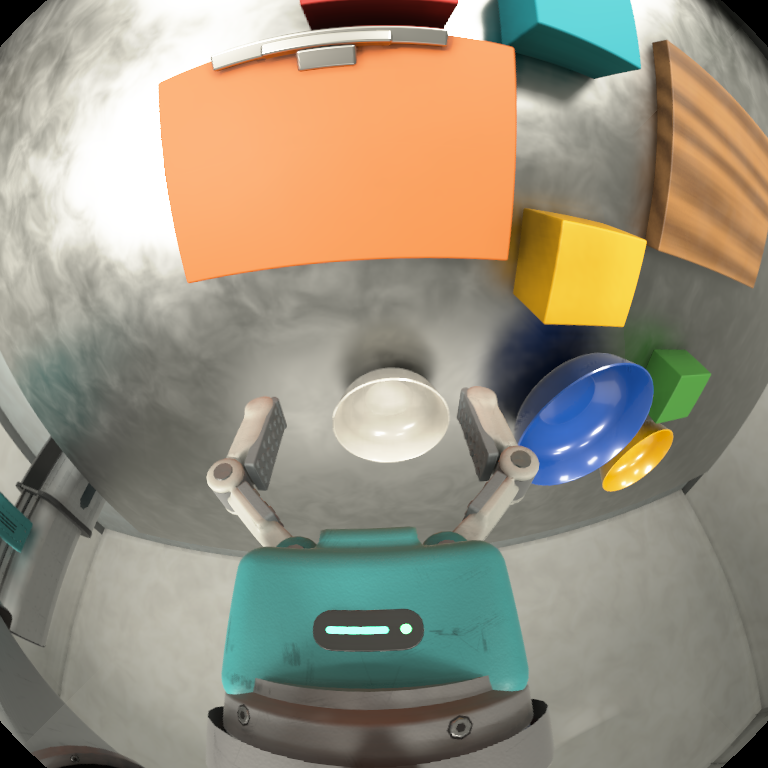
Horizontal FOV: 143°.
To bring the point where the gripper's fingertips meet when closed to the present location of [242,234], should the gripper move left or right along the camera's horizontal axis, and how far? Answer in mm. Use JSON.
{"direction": "left", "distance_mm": 80}

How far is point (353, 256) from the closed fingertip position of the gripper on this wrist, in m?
0.10

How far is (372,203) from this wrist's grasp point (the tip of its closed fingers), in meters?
0.12

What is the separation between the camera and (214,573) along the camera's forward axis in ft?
8.30

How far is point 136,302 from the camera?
9.17 inches

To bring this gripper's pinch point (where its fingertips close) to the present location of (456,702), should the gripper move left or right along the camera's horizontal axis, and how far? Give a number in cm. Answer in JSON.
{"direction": "right", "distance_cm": 1.6}

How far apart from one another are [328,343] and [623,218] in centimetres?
31.7

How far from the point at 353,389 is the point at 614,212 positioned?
29.9cm

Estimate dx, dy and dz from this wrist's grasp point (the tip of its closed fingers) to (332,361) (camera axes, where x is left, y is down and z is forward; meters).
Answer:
(0.044, -0.030, 0.172)

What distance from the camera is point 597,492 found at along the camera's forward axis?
1.688ft

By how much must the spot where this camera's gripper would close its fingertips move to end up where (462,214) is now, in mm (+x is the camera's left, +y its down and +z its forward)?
(-52, -108, 38)

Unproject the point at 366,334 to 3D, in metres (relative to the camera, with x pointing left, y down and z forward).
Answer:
(0.016, -0.045, 0.276)

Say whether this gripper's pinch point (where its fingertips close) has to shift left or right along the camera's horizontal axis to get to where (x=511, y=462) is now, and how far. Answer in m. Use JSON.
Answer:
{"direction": "right", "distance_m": 0.043}

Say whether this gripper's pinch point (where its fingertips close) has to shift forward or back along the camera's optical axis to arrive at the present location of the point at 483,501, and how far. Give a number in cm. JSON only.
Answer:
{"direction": "back", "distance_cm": 4.4}

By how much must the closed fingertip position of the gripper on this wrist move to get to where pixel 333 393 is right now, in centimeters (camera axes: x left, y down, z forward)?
(4.7, 0.1, 19.6)

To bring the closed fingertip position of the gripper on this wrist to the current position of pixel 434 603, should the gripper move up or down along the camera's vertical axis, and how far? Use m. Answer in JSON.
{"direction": "down", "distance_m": 0.030}

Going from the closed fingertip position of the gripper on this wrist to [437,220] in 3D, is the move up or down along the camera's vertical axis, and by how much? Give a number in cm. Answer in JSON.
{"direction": "up", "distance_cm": 10.4}

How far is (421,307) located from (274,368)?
0.15 m

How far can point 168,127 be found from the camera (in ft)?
0.35

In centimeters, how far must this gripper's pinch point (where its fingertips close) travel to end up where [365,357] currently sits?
17.5
